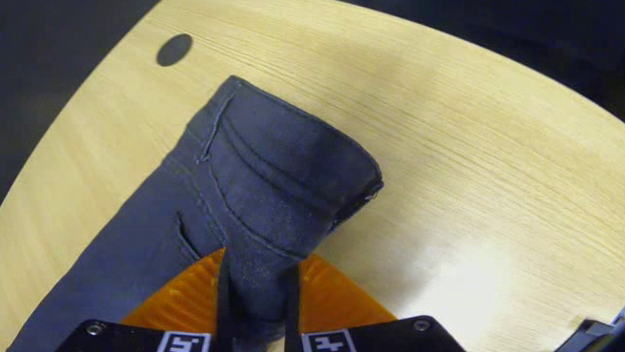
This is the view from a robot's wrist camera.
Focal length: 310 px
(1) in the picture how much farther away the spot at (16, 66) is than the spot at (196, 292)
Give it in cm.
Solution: 10.4 cm farther.
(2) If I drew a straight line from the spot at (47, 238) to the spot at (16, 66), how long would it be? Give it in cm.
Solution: The distance is about 24.4 cm.
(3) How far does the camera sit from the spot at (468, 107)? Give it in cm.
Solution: It's 21.5 cm away.
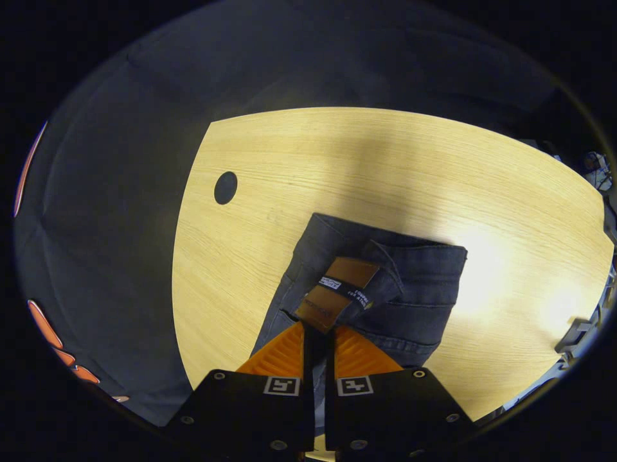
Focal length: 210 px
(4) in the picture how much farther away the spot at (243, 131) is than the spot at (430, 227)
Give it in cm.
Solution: 12.2 cm farther.
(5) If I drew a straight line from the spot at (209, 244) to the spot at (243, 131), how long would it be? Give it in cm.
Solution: The distance is about 21.4 cm.
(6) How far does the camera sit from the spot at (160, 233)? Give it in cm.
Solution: It's 30.6 cm away.
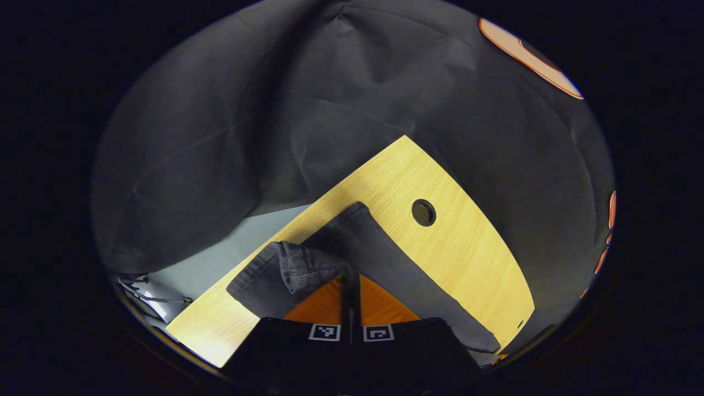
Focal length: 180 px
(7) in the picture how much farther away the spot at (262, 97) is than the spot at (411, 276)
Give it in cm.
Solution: 8.6 cm farther.
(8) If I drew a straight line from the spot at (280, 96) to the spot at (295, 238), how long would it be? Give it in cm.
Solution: The distance is about 44.3 cm.
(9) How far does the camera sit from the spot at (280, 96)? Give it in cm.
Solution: It's 38.5 cm away.
